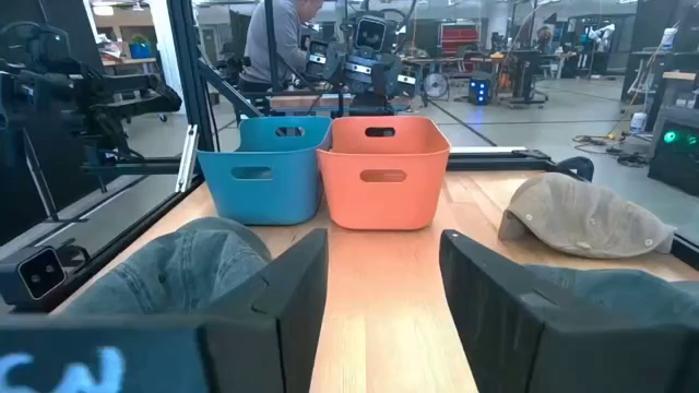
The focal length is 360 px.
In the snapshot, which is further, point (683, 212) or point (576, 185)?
point (683, 212)

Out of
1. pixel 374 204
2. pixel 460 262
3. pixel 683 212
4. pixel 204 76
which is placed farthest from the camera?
pixel 683 212

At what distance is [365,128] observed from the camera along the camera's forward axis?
0.671 metres

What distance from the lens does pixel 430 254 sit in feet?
1.493

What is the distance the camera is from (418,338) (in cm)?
32.4

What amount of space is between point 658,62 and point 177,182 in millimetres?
3982

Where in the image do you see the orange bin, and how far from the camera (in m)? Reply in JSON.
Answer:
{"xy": [382, 173], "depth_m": 0.450}

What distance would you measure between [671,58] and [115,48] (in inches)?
200.61

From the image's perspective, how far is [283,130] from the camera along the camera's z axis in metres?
0.732

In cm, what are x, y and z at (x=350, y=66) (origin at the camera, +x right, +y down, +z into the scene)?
(0.3, -21.0, 58.0)

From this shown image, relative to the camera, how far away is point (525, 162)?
2.482ft

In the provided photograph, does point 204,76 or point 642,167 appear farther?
point 642,167

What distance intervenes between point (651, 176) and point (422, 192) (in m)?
3.590

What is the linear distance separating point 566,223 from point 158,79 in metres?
0.923

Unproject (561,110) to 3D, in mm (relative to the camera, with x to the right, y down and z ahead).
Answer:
(2713, -1068, 4499)

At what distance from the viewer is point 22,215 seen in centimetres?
245.1

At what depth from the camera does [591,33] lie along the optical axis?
4.272m

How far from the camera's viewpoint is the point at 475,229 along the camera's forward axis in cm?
51.5
